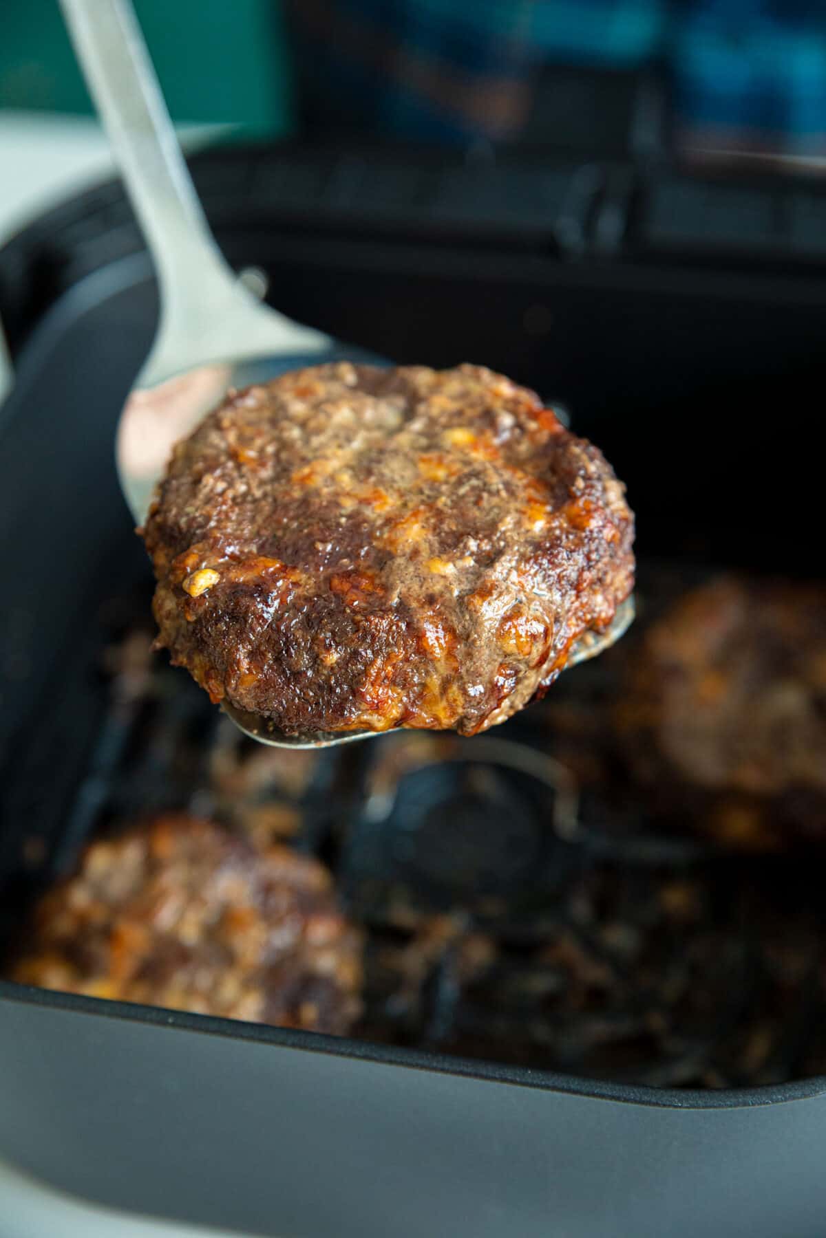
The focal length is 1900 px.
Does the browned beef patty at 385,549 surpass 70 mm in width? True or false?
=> true
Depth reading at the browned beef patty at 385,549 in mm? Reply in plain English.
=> 384 mm or so.
